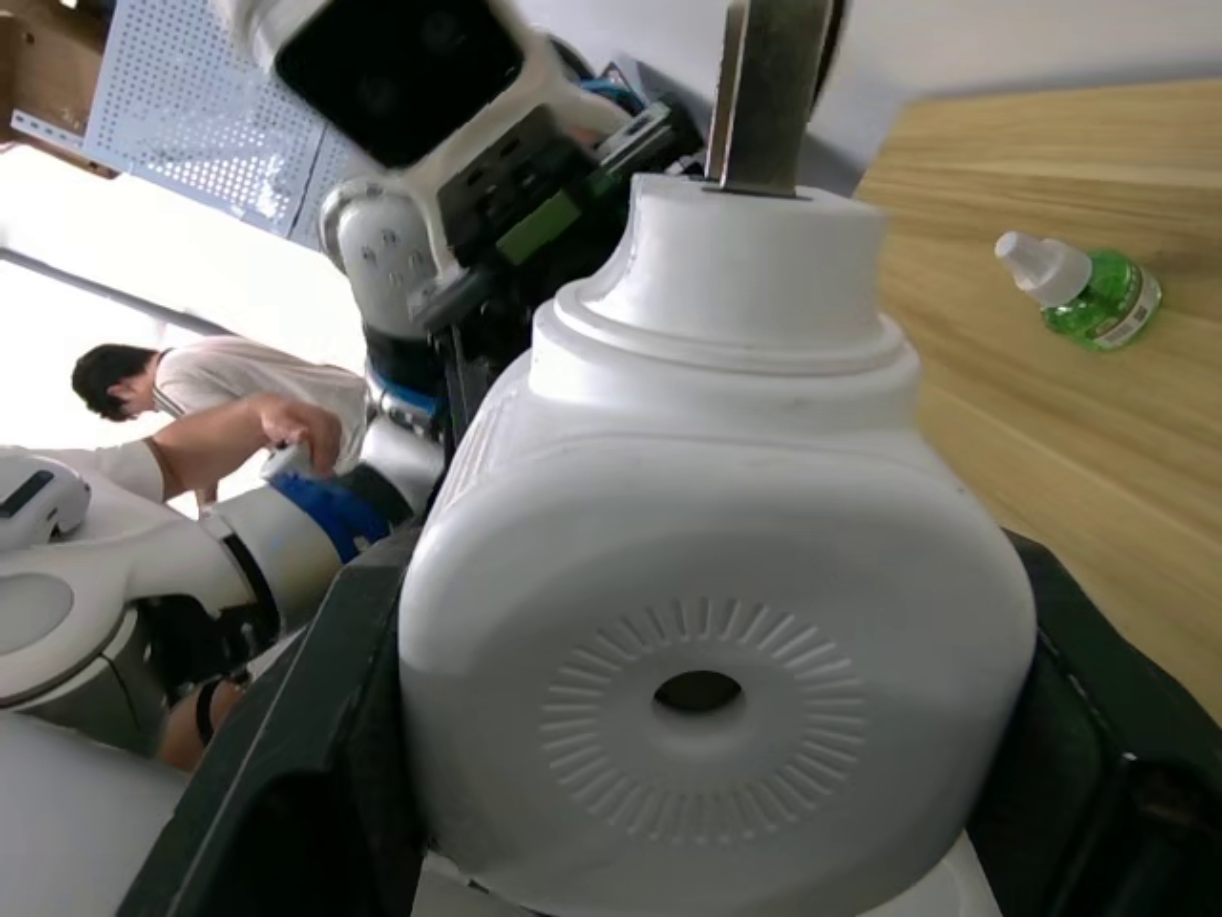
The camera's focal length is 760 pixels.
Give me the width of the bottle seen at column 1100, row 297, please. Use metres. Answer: About 0.039 meters
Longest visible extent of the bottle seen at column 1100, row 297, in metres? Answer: About 0.077 meters
